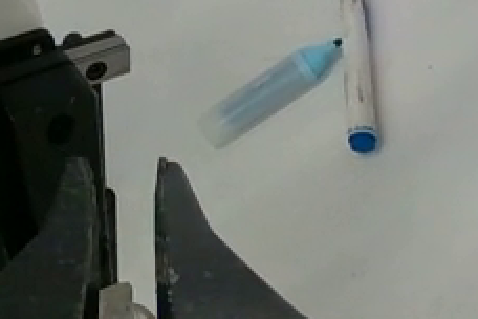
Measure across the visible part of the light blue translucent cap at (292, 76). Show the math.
True span ≈ 10.0 cm
Edge pixels: (206, 134), (341, 44)
Span in pixels = √((341 − 206)² + (134 − 44)²) = 162 px
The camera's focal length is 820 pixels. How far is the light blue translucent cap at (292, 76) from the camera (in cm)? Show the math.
Depth = focal length × true span / span in pixels = 820 × 10.0 / 162 = 50.6 cm
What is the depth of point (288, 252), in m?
0.448
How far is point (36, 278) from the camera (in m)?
0.094
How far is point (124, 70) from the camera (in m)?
0.216
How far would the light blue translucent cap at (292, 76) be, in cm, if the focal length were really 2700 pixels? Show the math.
Depth = focal length × true span / span in pixels = 2700 × 10.0 / 162 = 166.7 cm
